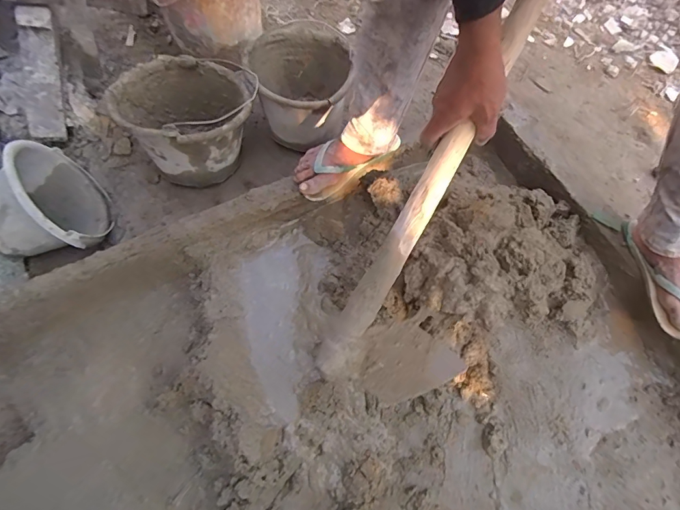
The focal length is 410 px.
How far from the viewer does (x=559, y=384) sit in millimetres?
866

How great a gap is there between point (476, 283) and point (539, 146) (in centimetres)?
46.3

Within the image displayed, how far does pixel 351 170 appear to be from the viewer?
0.924m

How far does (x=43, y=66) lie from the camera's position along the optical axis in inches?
45.62

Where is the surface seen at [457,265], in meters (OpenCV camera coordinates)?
(0.237, 0.020, 0.804)

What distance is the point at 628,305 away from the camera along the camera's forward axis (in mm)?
924

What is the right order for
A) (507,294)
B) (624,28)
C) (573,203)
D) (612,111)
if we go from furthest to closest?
1. (624,28)
2. (612,111)
3. (573,203)
4. (507,294)

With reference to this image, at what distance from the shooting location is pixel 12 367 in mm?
933

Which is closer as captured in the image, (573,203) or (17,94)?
(573,203)

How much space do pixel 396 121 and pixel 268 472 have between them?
2.426ft

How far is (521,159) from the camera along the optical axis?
1.026 m

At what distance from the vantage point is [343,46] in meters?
1.106

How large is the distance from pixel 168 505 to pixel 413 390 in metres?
0.584

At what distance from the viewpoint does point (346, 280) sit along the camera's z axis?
0.913 metres

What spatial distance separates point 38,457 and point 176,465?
0.274 metres

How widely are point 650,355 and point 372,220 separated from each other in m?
0.704

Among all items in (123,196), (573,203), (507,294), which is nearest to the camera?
(507,294)

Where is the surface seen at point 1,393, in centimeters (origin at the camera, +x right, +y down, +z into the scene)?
(-72.2, 29.6, 91.9)

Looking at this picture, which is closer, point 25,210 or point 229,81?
point 25,210

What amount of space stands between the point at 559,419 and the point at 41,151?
1291 millimetres

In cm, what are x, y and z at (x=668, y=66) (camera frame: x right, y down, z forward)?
(108.9, -62.4, 128.1)

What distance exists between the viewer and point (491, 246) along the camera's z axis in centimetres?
81.1

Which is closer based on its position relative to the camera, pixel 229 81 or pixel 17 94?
pixel 229 81
